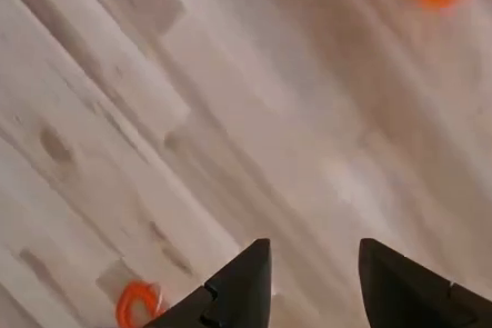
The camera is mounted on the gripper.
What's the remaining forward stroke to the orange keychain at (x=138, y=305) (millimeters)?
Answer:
163 mm along the approach axis.
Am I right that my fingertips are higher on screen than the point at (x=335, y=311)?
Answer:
Yes.
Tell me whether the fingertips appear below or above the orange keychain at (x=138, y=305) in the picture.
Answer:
The fingertips appear above the orange keychain at (x=138, y=305) in the picture.
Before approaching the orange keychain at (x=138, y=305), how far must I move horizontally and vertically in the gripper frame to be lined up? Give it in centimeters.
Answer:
You'd move 14 cm left and 15 cm down.
